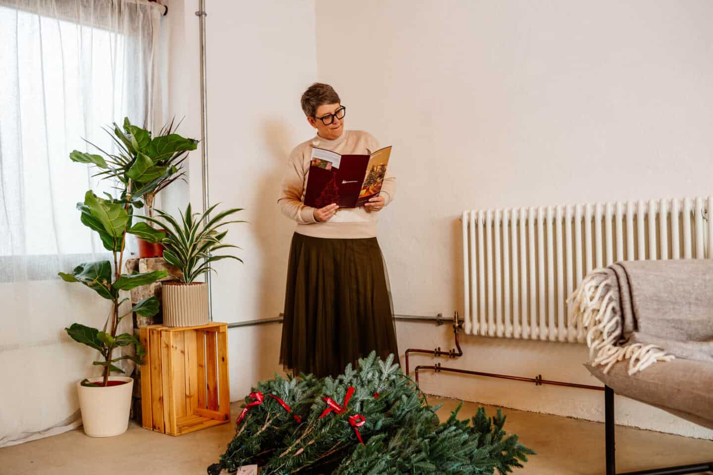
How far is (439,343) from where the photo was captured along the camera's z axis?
9.27 feet

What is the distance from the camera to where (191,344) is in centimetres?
258

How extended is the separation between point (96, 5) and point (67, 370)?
1650 millimetres

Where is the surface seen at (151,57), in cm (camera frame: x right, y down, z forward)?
(-101, -89, 279)

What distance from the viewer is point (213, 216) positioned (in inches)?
111

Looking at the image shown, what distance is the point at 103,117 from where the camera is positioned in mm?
2609

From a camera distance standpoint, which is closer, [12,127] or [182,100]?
[12,127]

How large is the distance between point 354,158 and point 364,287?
0.58 m

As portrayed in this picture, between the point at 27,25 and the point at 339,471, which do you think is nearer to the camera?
the point at 339,471

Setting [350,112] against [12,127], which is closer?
[12,127]

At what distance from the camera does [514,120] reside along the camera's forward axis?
8.37 ft

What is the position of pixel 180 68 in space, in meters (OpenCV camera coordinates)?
(-0.87, -0.84, 2.81)

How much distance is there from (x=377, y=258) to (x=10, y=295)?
1.52m

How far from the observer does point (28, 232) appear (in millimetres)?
2361

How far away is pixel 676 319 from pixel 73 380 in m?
2.33

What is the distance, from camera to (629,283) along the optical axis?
162 cm

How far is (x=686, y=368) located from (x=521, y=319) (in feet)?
3.56

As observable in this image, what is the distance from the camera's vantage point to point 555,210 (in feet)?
7.65

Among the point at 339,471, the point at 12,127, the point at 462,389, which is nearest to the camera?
the point at 339,471

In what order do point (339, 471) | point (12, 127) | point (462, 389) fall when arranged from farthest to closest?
1. point (462, 389)
2. point (12, 127)
3. point (339, 471)

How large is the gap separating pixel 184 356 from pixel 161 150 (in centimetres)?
92

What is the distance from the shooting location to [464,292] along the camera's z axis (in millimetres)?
2660

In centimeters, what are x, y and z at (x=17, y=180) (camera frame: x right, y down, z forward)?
(-140, -23, 233)
